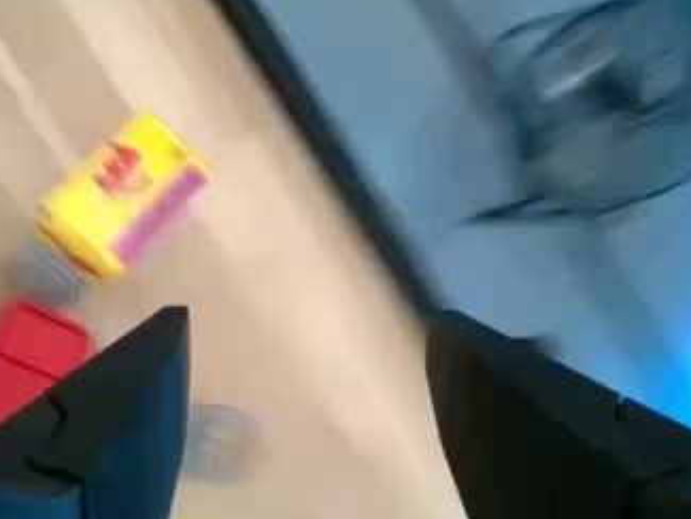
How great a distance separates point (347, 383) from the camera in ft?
1.550

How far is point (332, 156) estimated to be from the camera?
48.5 centimetres

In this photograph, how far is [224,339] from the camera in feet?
1.395

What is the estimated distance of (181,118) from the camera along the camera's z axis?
43.6 cm

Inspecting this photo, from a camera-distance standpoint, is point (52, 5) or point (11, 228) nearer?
point (11, 228)

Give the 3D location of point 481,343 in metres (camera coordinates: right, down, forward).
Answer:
(0.017, 0.011, 0.094)

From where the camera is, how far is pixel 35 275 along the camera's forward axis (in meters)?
0.364

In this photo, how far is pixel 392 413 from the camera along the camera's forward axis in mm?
490

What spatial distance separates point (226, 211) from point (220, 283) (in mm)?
48

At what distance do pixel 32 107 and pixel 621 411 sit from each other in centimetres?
38.3

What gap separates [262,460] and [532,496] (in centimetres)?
36.7

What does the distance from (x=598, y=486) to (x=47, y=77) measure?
39.8 centimetres

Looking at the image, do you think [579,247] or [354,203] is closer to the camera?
[354,203]

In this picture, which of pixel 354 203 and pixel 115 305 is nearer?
pixel 115 305

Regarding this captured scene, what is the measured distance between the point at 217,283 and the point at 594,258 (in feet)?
4.324

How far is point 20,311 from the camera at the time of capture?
0.925 feet

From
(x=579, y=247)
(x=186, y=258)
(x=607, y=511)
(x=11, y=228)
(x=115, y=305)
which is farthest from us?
(x=579, y=247)

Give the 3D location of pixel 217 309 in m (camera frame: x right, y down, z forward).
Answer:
(-0.080, 0.031, 0.427)

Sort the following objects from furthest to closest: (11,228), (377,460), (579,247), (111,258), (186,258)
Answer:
(579,247) > (377,460) > (186,258) > (11,228) > (111,258)

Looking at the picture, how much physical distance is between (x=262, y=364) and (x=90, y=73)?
8.31 inches

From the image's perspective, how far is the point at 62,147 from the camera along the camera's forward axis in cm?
38.6

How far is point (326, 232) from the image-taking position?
0.486 meters

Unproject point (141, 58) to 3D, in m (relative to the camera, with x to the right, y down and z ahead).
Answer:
(-0.132, -0.130, 0.427)
